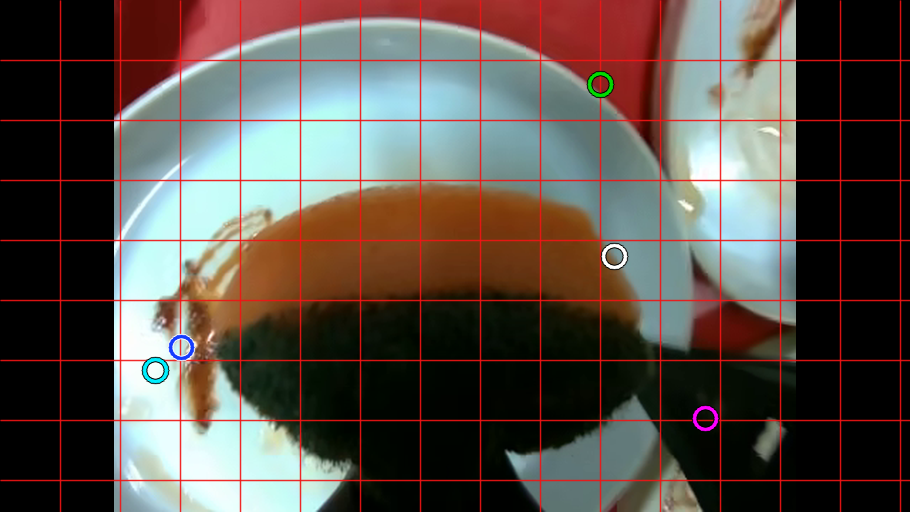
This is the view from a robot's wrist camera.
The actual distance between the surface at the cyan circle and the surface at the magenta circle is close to 6.2 in.
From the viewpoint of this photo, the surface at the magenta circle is 5.4 in away.
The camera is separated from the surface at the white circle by 5.7 in.
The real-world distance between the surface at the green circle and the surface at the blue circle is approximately 5.5 in.
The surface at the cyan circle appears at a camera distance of 4.9 in.
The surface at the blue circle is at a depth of 4.9 in.
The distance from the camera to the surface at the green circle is 5.4 in.
